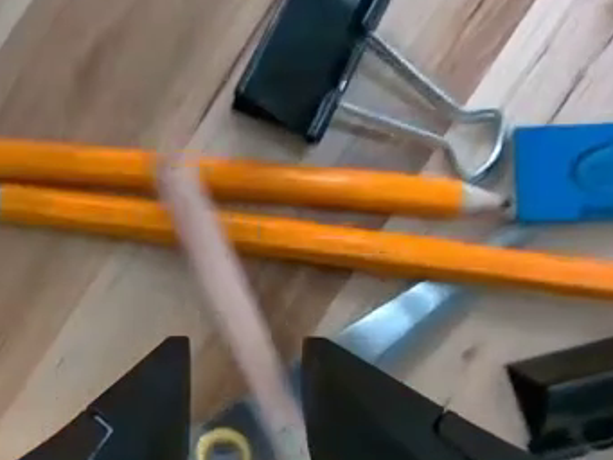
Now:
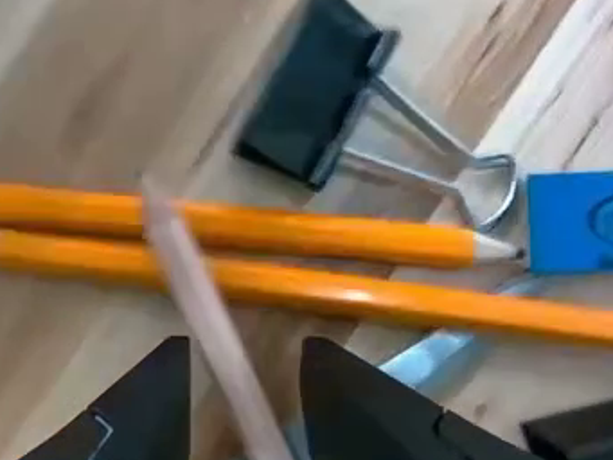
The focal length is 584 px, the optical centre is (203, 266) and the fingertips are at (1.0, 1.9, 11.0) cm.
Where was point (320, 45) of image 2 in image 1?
[316, 3]
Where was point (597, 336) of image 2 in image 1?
[580, 286]
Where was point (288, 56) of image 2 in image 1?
[284, 14]
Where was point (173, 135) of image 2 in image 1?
[173, 93]
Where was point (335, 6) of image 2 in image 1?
out of view
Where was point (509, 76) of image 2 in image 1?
[497, 34]
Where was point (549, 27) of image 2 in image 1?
out of view
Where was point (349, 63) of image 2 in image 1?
[344, 21]
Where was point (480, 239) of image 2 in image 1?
[469, 190]
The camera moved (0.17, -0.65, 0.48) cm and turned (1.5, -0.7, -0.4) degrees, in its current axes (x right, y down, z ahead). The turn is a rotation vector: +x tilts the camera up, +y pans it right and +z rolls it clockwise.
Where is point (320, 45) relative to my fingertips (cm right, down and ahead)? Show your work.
Same point in image 1: (316, 3)
Lens distortion: small
With the camera's turn undone = (316, 3) rotated by (-1.5, 0.7, 0.4) degrees = (324, 21)
Disparity in y = 21 - 45 = -24 px
Pixels from centre = 21 - 266 = -245 px
Depth = (focal length × move down - pixels from centre × move ahead) / disparity = (584 × (-0.65) - (-245) × 0.48) / (-24) = (-379.6 - (-117.6)) / (-24) = -262 / (-24) = 10.9 cm
Right of the camera = (x - centre x) × depth / focal length = (320 - 203) × 10.9 / 584 = 2.2 cm
Down from the camera = (y - centre y) × depth / focal length = (45 - 266) × 10.9 / 584 = -4.1 cm
From the fingertips = (right, down, depth) - fingertips = (2.2, -4.1, 10.9) - (1.0, 1.9, 11.0) = (1.2, -6.0, -0.1) cm
Would closing now pinch that exact spot? no
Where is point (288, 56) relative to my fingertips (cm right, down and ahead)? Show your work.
Same point in image 1: (284, 14)
Lens distortion: small
With the camera's turn undone = (284, 14) rotated by (-1.5, 0.7, 0.4) degrees = (292, 32)
Disparity in y = 32 - 56 = -24 px
Pixels from centre = 32 - 266 = -234 px
Depth = (focal length × move down - pixels from centre × move ahead) / disparity = (584 × (-0.65) - (-234) × 0.48) / (-24) = (-379.6 - (-112.32)) / (-24) = -267.28 / (-24) = 11.1 cm
Right of the camera = (x - centre x) × depth / focal length = (288 - 203) × 11.1 / 584 = 1.6 cm
Down from the camera = (y - centre y) × depth / focal length = (56 - 266) × 11.1 / 584 = -4.0 cm
From the fingertips = (right, down, depth) - fingertips = (1.6, -4.0, 11.1) - (1.0, 1.9, 11.0) = (0.6, -5.9, 0.1) cm
Would closing now pinch that exact spot? no
